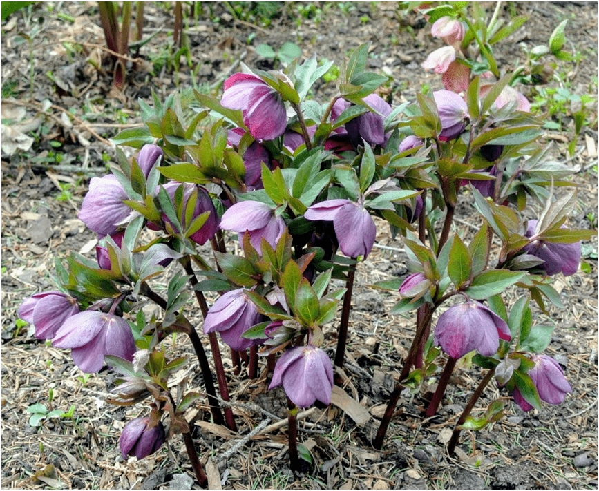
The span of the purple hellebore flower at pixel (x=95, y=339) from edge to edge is 0.06 m.
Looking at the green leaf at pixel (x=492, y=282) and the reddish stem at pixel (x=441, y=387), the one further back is the reddish stem.
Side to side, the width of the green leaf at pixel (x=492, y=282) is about 0.02 m.
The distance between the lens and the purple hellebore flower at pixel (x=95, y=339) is 0.75 m.
